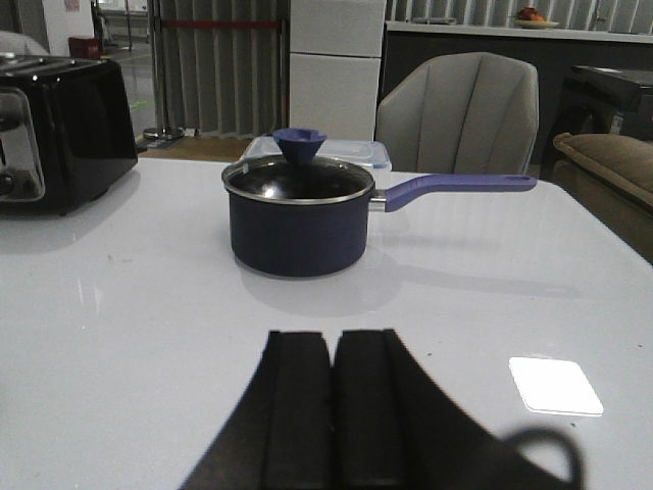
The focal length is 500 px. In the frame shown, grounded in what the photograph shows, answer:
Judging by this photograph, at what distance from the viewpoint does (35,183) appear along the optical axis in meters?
0.628

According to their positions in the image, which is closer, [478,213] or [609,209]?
[478,213]

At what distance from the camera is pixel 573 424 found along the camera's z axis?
368 mm

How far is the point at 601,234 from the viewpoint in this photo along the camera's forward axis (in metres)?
0.698

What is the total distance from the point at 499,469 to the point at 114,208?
704mm

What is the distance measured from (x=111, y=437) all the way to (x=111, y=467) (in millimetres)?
25

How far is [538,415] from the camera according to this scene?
374mm

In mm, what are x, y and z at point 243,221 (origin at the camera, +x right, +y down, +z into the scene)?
(-85, -13, 533)

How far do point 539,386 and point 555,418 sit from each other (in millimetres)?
34

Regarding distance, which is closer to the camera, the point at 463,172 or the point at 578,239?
the point at 578,239

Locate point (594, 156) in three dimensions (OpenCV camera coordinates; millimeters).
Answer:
(806, -227, 1507)

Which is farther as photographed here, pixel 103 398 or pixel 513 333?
pixel 513 333

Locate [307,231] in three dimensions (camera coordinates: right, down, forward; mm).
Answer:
(-16, -2, 516)

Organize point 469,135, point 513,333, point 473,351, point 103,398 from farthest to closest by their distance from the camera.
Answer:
1. point 469,135
2. point 513,333
3. point 473,351
4. point 103,398

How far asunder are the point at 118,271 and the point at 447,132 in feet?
4.177

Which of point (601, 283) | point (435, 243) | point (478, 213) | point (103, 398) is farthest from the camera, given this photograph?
point (478, 213)

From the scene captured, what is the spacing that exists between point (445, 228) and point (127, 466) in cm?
49.9

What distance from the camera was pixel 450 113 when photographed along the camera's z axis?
158.2 centimetres

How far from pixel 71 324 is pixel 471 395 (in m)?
0.347

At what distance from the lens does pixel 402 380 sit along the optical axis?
0.095m

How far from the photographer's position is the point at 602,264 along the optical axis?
61.2cm

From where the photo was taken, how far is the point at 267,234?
1.712ft

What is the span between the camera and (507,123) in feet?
4.758
